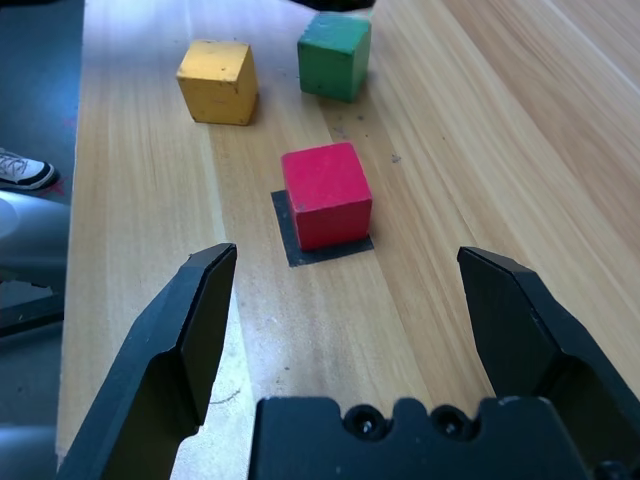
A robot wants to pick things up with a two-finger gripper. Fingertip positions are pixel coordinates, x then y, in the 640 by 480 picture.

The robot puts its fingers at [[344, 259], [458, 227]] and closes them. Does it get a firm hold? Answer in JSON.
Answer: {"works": false, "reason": "slips"}

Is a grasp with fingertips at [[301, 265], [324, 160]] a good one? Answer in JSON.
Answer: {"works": true}

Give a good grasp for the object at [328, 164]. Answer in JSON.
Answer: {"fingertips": [[271, 220], [377, 197]]}

